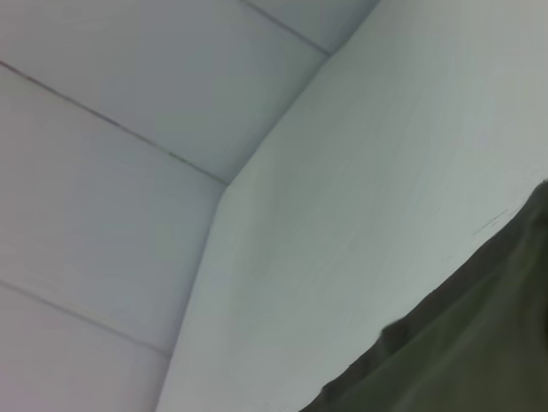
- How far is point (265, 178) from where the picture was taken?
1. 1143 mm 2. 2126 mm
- 1
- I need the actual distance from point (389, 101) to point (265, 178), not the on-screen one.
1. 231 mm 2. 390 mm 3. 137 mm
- 2
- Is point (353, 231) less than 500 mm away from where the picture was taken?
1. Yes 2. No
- 2
